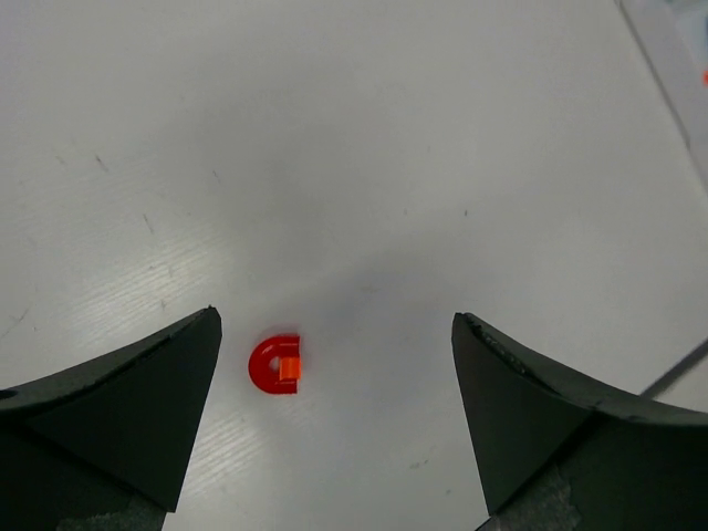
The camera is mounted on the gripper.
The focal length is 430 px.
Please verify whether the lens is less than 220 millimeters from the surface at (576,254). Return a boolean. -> False
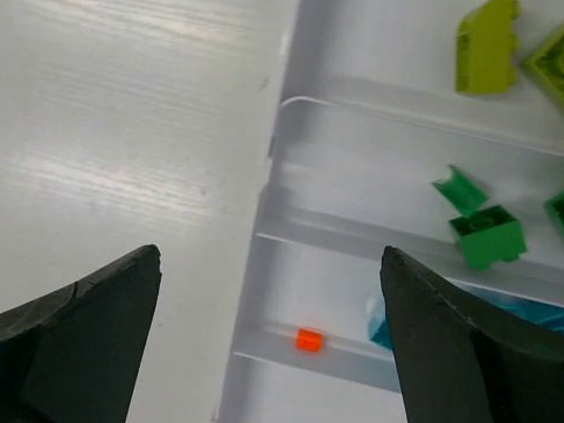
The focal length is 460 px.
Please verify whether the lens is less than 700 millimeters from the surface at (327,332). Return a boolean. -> True
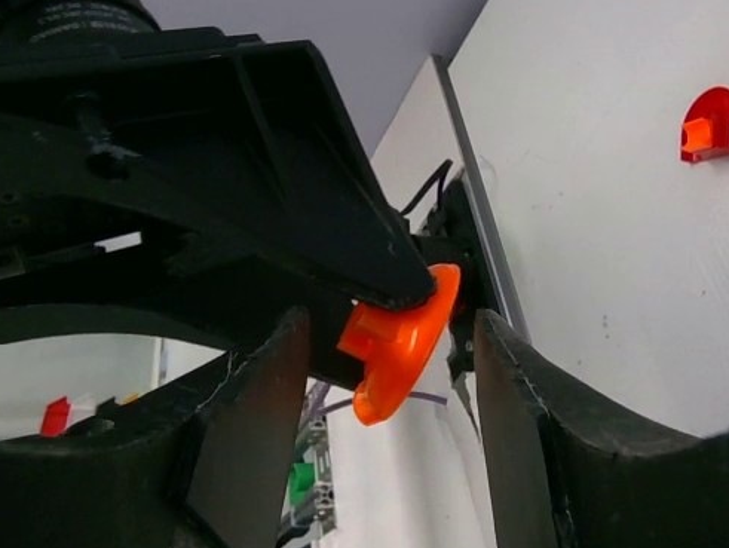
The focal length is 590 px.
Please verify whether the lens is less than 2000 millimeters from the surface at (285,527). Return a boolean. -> True
